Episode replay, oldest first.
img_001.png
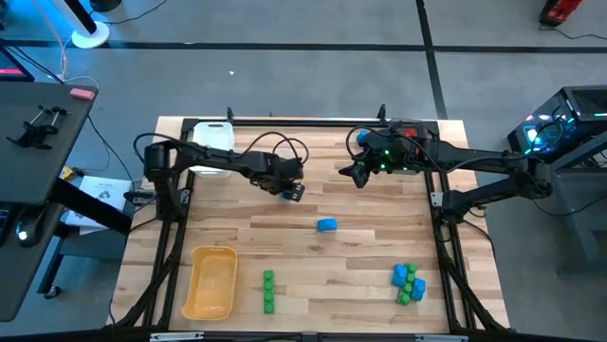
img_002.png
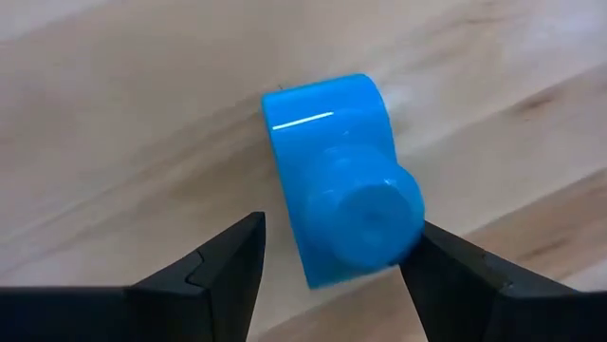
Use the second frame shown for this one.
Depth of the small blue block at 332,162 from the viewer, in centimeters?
It's 8.1 cm away.
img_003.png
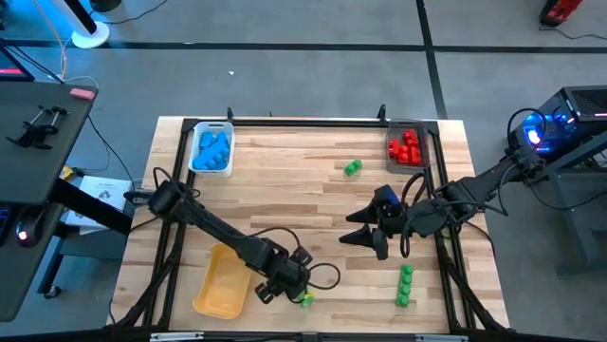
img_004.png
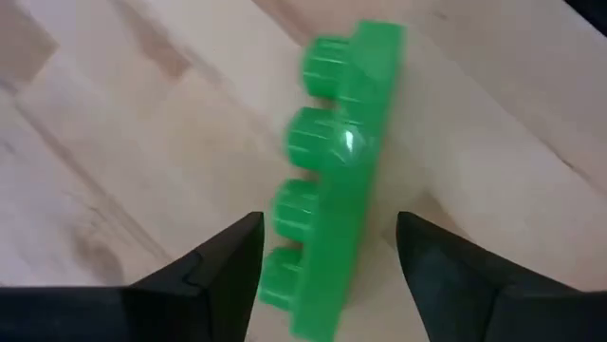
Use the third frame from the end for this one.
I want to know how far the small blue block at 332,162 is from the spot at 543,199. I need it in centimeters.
It comes to 11.1 cm.
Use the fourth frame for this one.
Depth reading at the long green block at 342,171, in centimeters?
The depth is 11.1 cm.
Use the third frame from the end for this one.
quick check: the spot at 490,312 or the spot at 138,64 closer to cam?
the spot at 490,312
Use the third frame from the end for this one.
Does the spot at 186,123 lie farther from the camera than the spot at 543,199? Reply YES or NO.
NO
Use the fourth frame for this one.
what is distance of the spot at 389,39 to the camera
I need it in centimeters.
10.9 cm, roughly.
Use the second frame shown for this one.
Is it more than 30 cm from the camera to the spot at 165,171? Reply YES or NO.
NO
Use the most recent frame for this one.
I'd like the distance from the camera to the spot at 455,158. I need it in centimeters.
Its depth is about 14.2 cm.
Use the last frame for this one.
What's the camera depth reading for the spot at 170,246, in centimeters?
Depth: 15.8 cm.
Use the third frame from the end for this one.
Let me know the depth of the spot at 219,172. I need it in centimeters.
It's roughly 11.2 cm from the lens.
